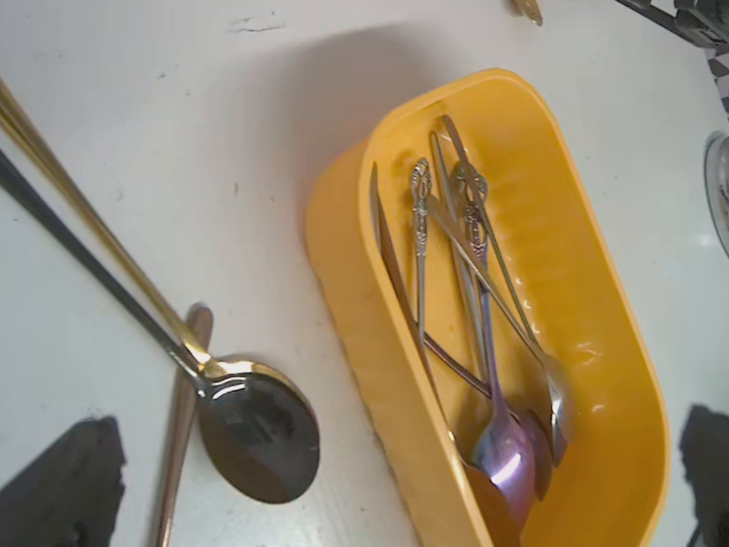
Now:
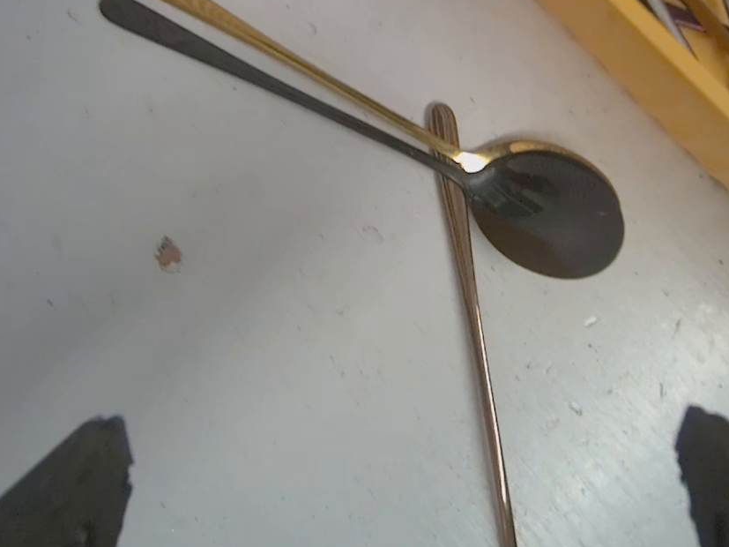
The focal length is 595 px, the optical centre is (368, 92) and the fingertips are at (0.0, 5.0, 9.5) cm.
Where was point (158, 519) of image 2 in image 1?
out of view
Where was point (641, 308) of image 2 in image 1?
[298, 542]
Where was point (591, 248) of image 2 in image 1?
[287, 478]
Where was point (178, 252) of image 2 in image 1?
out of view
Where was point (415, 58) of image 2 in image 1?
[197, 258]
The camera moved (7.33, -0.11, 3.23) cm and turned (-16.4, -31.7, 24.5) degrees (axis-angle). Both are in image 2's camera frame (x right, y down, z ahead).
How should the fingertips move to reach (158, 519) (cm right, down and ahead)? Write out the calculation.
Match in image 1: out of view, so can't triangulate
Depth ≈ 21.0 cm
Right of the camera ≈ -7.6 cm
Down from the camera ≈ 14.1 cm
Offset = (right, down, depth) - fingertips = (-7.6, 14.1, 21.0) - (0.0, 5.0, 9.5) = (-7.6, 9.1, 11.5) cm
Between the fingers? no
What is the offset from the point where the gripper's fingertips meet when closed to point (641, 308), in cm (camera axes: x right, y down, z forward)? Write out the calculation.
Match in image 1: (298, 542)
Lens distortion: small, but non-square pixels can throw off triangulation
Depth ≈ 22.3 cm
Right of the camera ≈ 10.1 cm
Down from the camera ≈ 7.5 cm
Offset = (right, down, depth) - fingertips = (10.1, 7.5, 22.3) - (0.0, 5.0, 9.5) = (10.1, 2.5, 12.8) cm
Between the fingers? no
